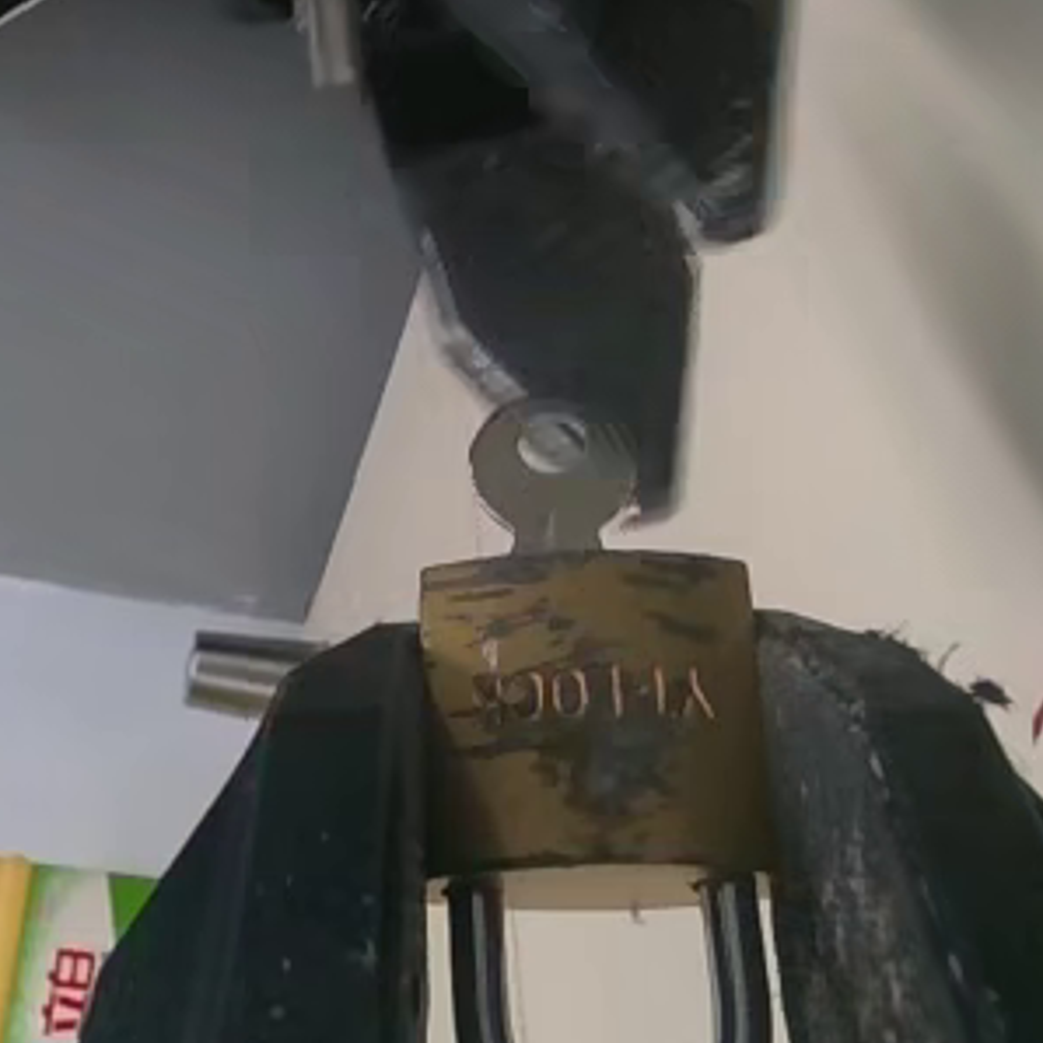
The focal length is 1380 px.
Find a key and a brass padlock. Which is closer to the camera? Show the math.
Key: at (554, 474), depth ≈ 11.2 cm
Brass padlock: at (589, 715), depth ≈ 8.8 cm
Comparison: 8.8 < 11.2
Closer: brass padlock
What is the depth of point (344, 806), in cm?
7.2
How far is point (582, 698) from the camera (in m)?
0.089
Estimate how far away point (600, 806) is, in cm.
8.6
